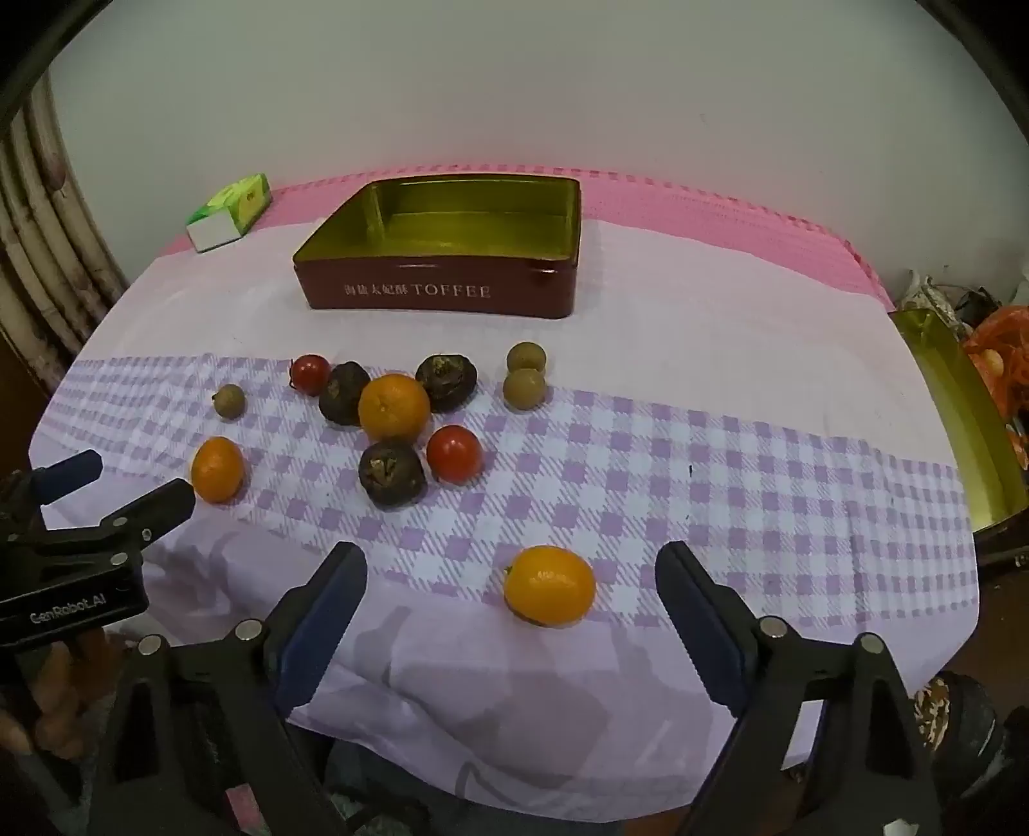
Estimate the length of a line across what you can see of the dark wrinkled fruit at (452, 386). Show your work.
Real size ≈ 3.4 cm
Edge pixels: (436, 355), (461, 404)
Apparent size = sqrt((461 - 436)^2 + (404 - 355)^2) = 55 px
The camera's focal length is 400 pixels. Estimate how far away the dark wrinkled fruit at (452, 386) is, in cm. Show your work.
Distance from the camera = focal length * real size / apparent size = 400 * 3.4 / 55 = 24.7 cm
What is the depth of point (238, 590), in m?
0.15
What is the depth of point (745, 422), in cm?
23.9
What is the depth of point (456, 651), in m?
0.17
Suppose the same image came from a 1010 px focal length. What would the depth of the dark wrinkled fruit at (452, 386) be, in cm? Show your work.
Distance from the camera = focal length * real size / apparent size = 1010 * 3.4 / 55 = 62.4 cm
